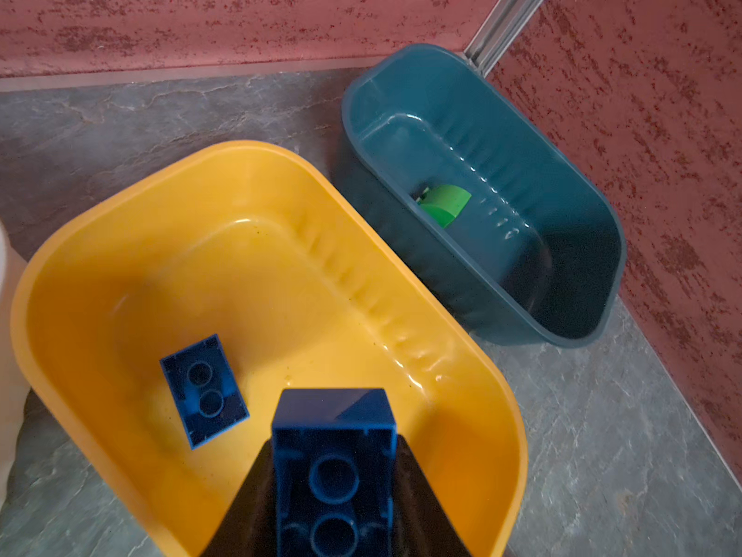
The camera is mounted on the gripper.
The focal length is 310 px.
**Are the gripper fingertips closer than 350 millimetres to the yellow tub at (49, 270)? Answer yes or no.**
Yes

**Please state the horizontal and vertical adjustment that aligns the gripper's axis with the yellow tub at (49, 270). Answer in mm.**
Left 121 millimetres; up 29 millimetres

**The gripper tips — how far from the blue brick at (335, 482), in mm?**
About 14 millimetres

